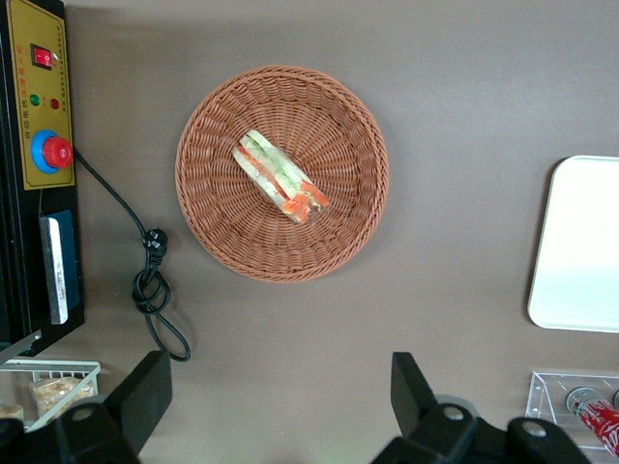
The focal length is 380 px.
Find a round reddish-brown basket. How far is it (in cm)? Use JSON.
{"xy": [308, 115], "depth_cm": 53.2}
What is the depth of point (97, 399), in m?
0.656
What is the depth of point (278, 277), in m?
0.539
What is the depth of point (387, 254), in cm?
58.1
